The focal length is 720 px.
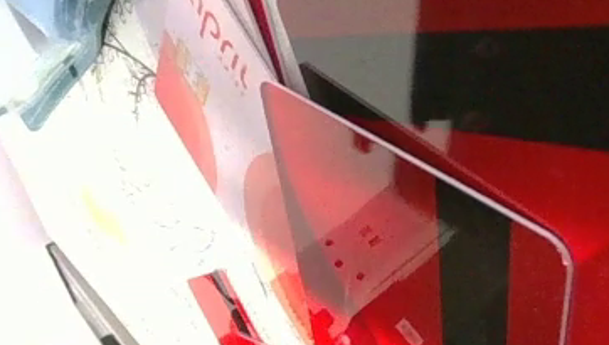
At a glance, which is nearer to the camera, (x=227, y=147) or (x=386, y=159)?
(x=386, y=159)

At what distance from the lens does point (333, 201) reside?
4.26 inches

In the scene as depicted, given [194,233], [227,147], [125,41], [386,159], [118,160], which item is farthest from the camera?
[118,160]

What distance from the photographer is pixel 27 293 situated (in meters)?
0.760

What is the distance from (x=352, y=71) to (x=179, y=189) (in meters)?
0.104

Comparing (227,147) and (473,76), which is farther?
(227,147)

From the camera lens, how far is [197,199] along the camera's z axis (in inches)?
6.82

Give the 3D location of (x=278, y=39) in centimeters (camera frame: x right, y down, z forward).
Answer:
(-0.4, -1.8, 10.3)

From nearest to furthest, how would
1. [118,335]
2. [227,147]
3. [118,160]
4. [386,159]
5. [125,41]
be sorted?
[386,159], [227,147], [125,41], [118,160], [118,335]

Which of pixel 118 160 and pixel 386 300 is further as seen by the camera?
pixel 118 160

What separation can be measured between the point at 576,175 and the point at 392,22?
26 mm

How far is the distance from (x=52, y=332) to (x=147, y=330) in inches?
17.93

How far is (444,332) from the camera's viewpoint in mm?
96

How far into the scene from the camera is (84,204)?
14.06 inches

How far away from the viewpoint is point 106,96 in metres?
0.213

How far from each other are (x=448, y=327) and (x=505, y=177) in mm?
30

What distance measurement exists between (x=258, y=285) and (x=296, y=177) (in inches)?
2.04

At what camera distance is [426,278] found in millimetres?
95

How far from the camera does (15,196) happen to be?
73.3 cm

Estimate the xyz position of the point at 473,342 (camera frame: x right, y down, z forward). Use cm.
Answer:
(2.2, 2.2, 9.1)

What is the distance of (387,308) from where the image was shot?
0.109 meters

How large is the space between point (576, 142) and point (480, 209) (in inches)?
0.69

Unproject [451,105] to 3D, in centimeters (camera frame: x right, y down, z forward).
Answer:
(1.5, -0.7, 7.5)
